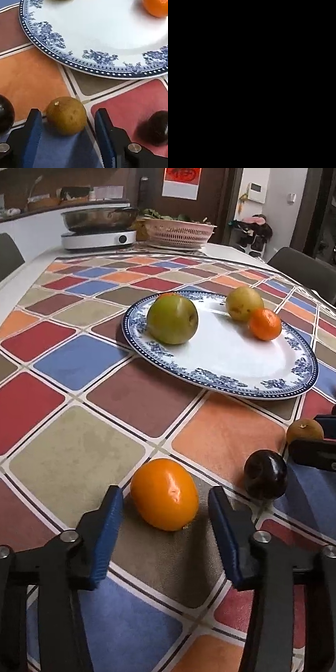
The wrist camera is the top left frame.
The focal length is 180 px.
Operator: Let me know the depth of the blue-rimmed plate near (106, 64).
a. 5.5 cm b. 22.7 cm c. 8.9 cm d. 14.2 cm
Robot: d.
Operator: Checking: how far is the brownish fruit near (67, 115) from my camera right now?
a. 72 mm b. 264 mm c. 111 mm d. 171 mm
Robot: c.
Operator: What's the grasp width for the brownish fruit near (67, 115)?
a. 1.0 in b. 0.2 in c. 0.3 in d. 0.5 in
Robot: a.
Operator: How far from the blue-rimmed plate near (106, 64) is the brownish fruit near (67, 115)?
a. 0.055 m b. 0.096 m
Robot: a.
